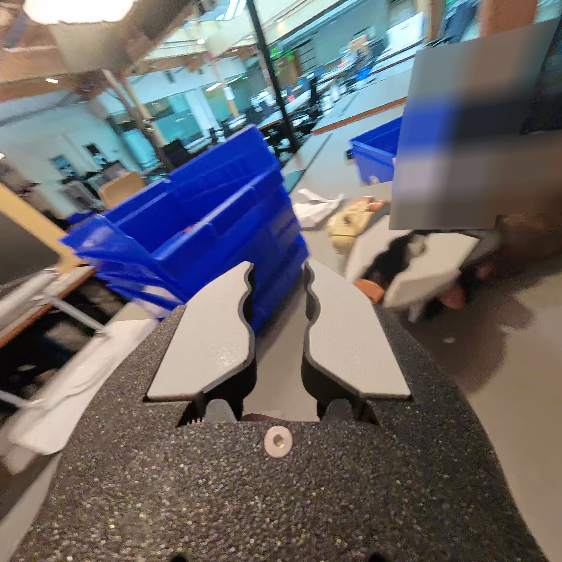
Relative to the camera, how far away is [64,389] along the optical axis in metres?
0.40

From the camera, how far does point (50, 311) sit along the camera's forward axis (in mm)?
1303

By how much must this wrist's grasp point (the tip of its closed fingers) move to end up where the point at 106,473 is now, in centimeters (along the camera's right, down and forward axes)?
(-3.5, 4.9, -9.6)

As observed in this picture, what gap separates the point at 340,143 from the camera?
1.20 metres

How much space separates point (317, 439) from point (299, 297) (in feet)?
1.05

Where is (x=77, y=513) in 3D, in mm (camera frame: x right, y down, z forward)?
(-35, 40, 41)

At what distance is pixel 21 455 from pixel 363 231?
54.3 cm

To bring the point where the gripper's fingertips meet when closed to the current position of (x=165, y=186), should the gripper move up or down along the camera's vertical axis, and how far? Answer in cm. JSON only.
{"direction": "up", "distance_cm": 18.1}

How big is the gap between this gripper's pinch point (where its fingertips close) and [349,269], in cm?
5.8

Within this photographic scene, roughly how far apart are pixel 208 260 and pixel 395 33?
681.9 cm

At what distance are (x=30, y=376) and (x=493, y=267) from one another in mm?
2136

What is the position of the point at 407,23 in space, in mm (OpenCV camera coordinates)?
(2374, -4850, 4442)

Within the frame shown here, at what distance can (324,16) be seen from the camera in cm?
496.3

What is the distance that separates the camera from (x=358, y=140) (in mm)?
734

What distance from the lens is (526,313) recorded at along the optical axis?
23.4cm

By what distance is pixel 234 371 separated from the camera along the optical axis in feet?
0.23

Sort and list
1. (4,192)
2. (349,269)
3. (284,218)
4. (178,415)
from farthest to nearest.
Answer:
(4,192) > (284,218) > (349,269) > (178,415)

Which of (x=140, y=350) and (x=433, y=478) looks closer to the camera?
(x=433, y=478)

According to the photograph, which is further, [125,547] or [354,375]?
[354,375]

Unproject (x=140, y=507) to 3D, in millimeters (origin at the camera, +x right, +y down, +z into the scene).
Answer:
(-24, 40, 41)

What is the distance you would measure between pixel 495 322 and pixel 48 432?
59.4 centimetres

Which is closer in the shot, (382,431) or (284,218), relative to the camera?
(382,431)

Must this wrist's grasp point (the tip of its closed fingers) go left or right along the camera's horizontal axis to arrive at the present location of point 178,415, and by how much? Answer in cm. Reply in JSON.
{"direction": "left", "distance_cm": 2.5}

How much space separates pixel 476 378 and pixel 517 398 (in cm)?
2.7

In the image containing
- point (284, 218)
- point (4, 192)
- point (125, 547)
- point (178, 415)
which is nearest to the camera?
point (125, 547)

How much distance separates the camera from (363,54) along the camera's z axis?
4.94 metres

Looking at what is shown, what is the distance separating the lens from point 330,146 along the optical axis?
124.9 centimetres
